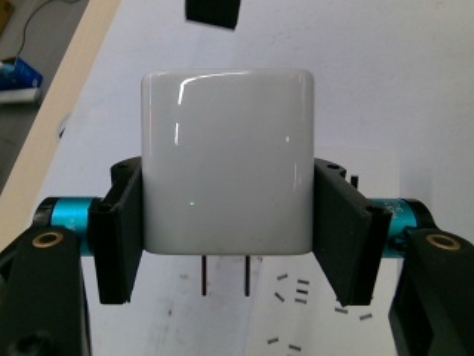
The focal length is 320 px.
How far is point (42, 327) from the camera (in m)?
0.04
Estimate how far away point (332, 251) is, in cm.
7.3
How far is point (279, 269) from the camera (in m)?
0.23
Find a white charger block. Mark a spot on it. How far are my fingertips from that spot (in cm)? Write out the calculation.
Where the fingertips would meet: at (223, 199), depth ≈ 11.4 cm
White charger block: at (227, 122), depth ≈ 7.6 cm
Ahead = object depth − fingertip depth = 7.6 − 11.4 = -3.8 cm
Right of the fingertips ≈ -0.2 cm
Down from the fingertips ≈ -2.0 cm
Total distance = √(ahead² + right² + down²) = √((-3.8)² + (-0.2)² + (-2.0)²) = 4.3 cm
